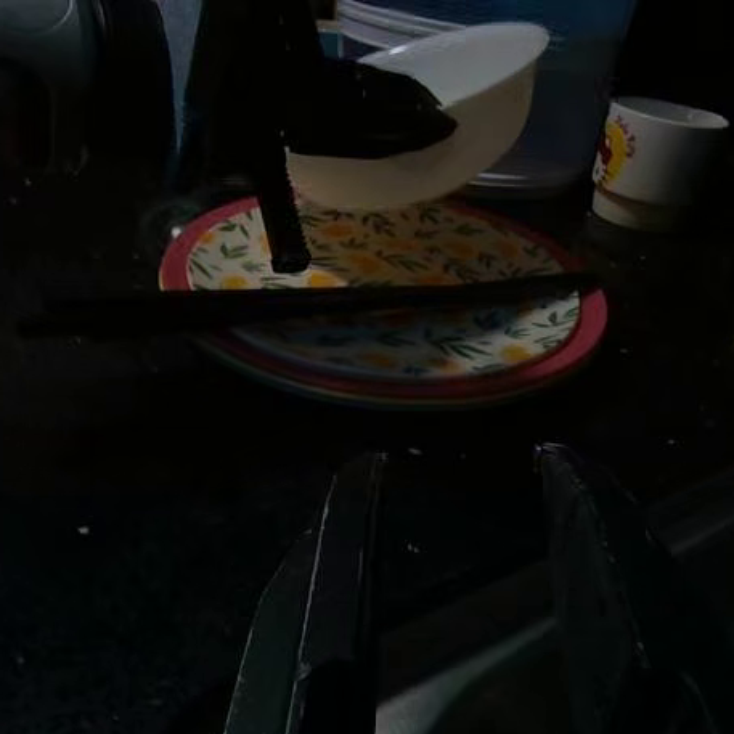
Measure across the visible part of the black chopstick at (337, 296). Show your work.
Real span ≈ 25.2 cm
Edges: (18, 325), (589, 274)
Span in the image = √((589 - 18)² + (325 - 274)²) = 573 px
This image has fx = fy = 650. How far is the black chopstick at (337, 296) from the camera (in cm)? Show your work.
Depth = focal length · real span / span in the image = 650 · 25.2 / 573 = 28.6 cm
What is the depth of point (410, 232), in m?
0.376
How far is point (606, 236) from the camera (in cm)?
46.6
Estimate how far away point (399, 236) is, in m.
0.369
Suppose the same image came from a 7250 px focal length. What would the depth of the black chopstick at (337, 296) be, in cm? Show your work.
Depth = focal length · real span / span in the image = 7250 · 25.2 / 573 = 318.8 cm
